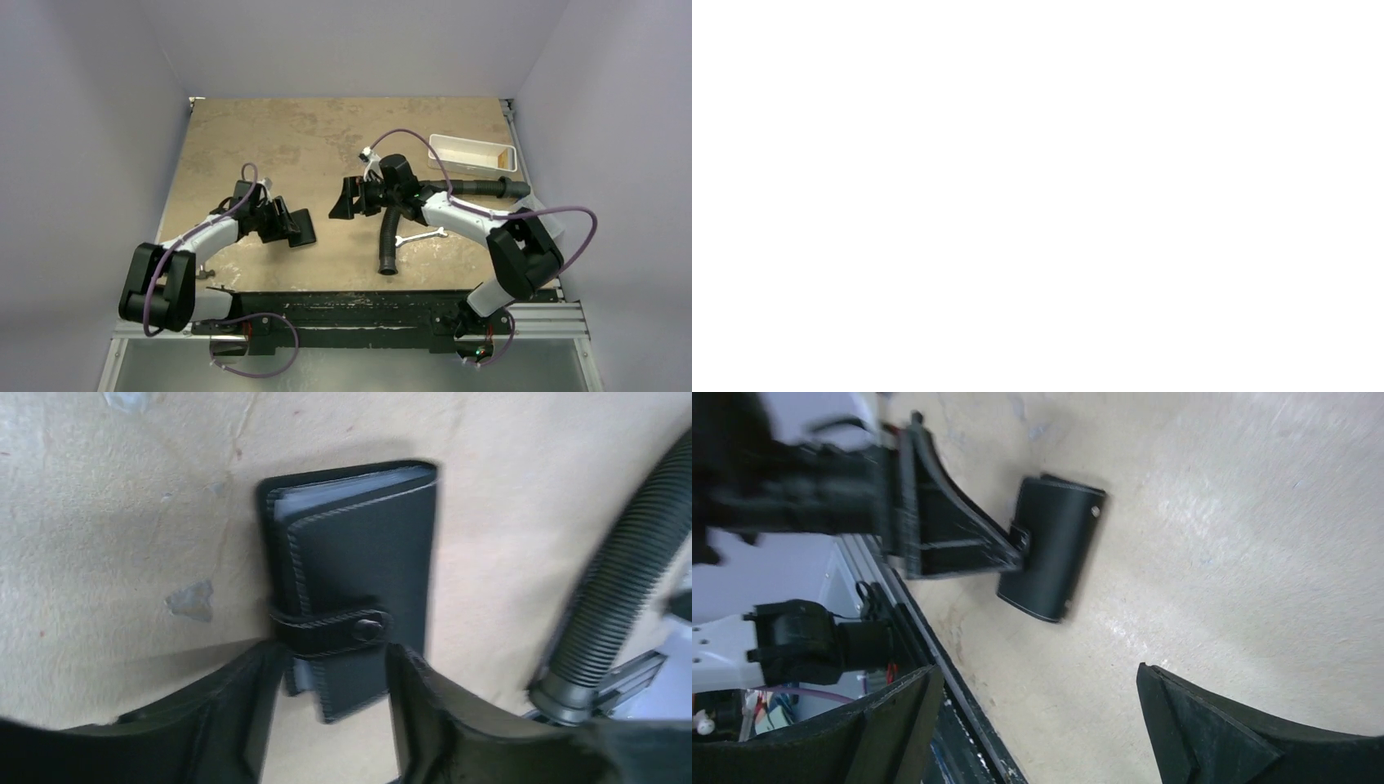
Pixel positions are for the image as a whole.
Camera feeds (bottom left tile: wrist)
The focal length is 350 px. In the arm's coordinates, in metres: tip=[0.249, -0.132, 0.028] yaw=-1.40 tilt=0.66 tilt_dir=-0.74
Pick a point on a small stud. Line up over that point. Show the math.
Small stud: pixel (367, 628)
Spot straight below the gripper: (333, 647)
Error right in the image: about 0.011 m
Error up in the image: about 0.010 m
Image right, in the arm's axes = (cos(yaw), sin(yaw)) = (cos(-1.40), sin(-1.40)) = (0.170, -0.985)
Image up, in the arm's axes = (-sin(yaw), cos(yaw)) = (0.985, 0.170)
Move = error right * image right + error up * image up = 0.011 * (0.170, -0.985) + 0.010 * (0.985, 0.170) = (0.012, -0.009) m
Target = tip + move = (0.249, -0.132) + (0.012, -0.009) = (0.261, -0.141) m
Distance to move = sqrt(0.012^2 + (-0.009)^2) = 0.015 m
Lined up to begin with (within 0.02 m)? 0.015 < 0.02, so yes
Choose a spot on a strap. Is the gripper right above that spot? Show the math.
Strap: pixel (322, 635)
Spot straight below the gripper: (333, 647)
Error right in the image: about -0.008 m
Error up in the image: about 0.013 m
Image right, in the arm's axes = (cos(yaw), sin(yaw)) = (cos(-1.40), sin(-1.40)) = (0.170, -0.985)
Image up, in the arm's axes = (-sin(yaw), cos(yaw)) = (0.985, 0.170)
Move = error right * image right + error up * image up = -0.008 * (0.170, -0.985) + 0.013 * (0.985, 0.170) = (0.011, 0.010) m
Target = tip + move = (0.249, -0.132) + (0.011, 0.010) = (0.260, -0.122) m
Distance to move = sqrt(0.011^2 + 0.010^2) = 0.015 m
Lined up (within 0.02 m)? 0.015 < 0.02, so yes
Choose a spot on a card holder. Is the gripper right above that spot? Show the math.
Card holder: pixel (359, 555)
Spot straight below the gripper: (333, 647)
Error right in the image: about 0.008 m
Error up in the image: about 0.041 m
Image right, in the arm's axes = (cos(yaw), sin(yaw)) = (cos(-1.40), sin(-1.40)) = (0.170, -0.985)
Image up, in the arm's axes = (-sin(yaw), cos(yaw)) = (0.985, 0.170)
Move = error right * image right + error up * image up = 0.008 * (0.170, -0.985) + 0.041 * (0.985, 0.170) = (0.042, -0.001) m
Target = tip + move = (0.249, -0.132) + (0.042, -0.001) = (0.291, -0.133) m
Distance to move = sqrt(0.042^2 + (-0.001)^2) = 0.042 m
Lined up (within 0.02 m)? 0.042 >= 0.02, so no
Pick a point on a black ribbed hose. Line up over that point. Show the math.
Black ribbed hose: pixel (621, 588)
Spot straight below the gripper: (333, 647)
Error right in the image: about 0.263 m
Error up in the image: about -0.033 m, ignoring height (the point only appears above the landing spot because of the viewpoint)
Image right, in the arm's axes = (cos(yaw), sin(yaw)) = (cos(-1.40), sin(-1.40)) = (0.170, -0.985)
Image up, in the arm's axes = (-sin(yaw), cos(yaw)) = (0.985, 0.170)
Move = error right * image right + error up * image up = 0.263 * (0.170, -0.985) + (-0.033) * (0.985, 0.170) = (0.012, -0.265) m
Target = tip + move = (0.249, -0.132) + (0.012, -0.265) = (0.261, -0.397) m
Distance to move = sqrt(0.012^2 + (-0.265)^2) = 0.265 m
Lined up to begin with (within 0.02 m)? 0.265 >= 0.02, so no
